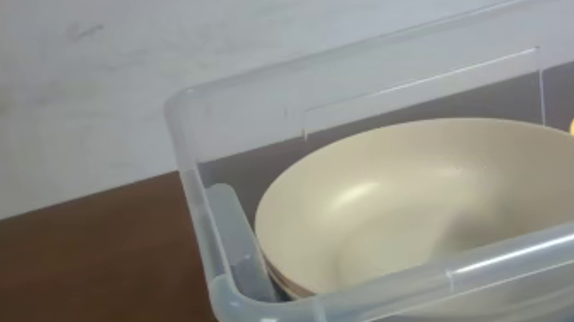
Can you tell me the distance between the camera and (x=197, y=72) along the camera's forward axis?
58.6 centimetres

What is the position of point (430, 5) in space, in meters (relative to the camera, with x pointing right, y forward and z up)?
(0.149, 0.630, 0.162)

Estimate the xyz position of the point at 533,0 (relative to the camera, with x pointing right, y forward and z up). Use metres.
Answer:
(0.180, 0.449, 0.117)

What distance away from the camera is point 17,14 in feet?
1.697

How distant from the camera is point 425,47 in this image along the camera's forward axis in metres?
0.441

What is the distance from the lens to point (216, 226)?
0.770 feet

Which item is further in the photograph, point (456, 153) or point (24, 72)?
point (24, 72)

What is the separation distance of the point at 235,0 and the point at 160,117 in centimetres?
14.1

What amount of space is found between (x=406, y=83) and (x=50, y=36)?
0.337 metres

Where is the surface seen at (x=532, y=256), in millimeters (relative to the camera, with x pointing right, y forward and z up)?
(78, 187, -31)

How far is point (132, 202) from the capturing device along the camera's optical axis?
568mm

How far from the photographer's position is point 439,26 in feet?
1.434

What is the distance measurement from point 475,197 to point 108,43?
0.370 metres

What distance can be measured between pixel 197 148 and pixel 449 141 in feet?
0.589

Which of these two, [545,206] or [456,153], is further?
[456,153]

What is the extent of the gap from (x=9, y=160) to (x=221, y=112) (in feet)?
0.944

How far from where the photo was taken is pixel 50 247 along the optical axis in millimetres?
510

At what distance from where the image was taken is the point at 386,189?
410 mm

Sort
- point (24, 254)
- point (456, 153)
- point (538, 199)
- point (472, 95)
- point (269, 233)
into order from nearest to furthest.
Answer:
point (269, 233) → point (538, 199) → point (456, 153) → point (472, 95) → point (24, 254)

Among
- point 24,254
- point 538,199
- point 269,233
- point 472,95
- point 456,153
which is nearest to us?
point 269,233

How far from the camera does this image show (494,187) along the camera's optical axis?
39.1 centimetres

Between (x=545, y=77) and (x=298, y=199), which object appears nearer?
(x=298, y=199)

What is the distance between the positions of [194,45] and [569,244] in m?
0.451
